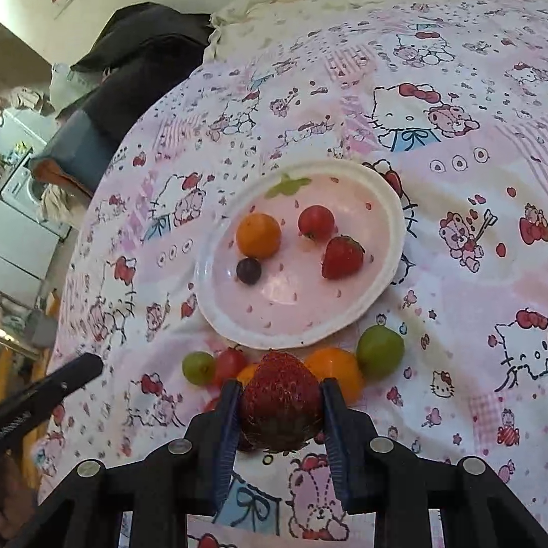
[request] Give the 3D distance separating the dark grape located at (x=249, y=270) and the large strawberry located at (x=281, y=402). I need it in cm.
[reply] 20.0 centimeters
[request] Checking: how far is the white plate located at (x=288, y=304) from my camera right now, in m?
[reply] 0.267 meters
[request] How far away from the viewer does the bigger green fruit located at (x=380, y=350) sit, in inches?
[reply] 7.3 inches
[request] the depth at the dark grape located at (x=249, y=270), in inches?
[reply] 11.3 inches
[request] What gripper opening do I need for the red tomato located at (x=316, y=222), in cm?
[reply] 3.4 centimeters
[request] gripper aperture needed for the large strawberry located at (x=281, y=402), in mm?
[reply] 29 millimeters
